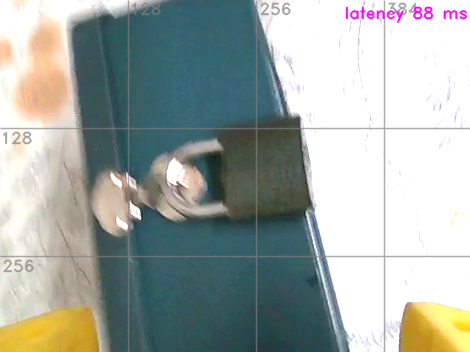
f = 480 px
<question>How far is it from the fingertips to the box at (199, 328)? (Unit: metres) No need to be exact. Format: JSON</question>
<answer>{"estimate_m": 0.07}</answer>
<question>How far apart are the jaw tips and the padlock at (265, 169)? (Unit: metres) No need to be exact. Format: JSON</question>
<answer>{"estimate_m": 0.06}</answer>
